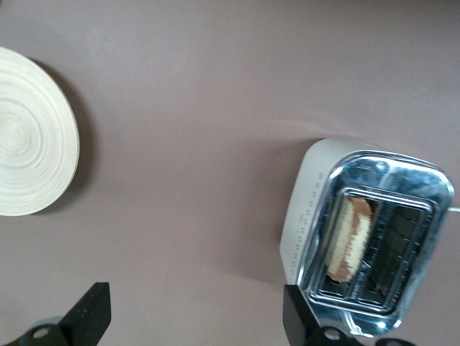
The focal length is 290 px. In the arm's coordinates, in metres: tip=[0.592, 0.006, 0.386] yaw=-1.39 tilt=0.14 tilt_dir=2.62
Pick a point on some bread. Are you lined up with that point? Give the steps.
Bread: pixel (351, 233)
Spot straight below the gripper: (229, 170)
Gap right in the picture ≈ 0.148 m
Gap up in the picture ≈ -0.036 m
Picture right, in the arm's axes = (cos(yaw), sin(yaw)) = (cos(-1.39), sin(-1.39)) = (0.180, -0.984)
Picture up, in the arm's axes = (-sin(yaw), cos(yaw)) = (0.984, 0.180)
Move = gap right * picture right + gap up * picture up = 0.148 * (0.180, -0.984) + (-0.036) * (0.984, 0.180) = (-0.009, -0.152) m
Target = tip + move = (0.592, 0.006) + (-0.009, -0.152) = (0.583, -0.146) m
Length of the move = sqrt((-0.009)^2 + (-0.152)^2) = 0.152 m
Lined up (within 0.02 m)? 0.152 >= 0.02, so no
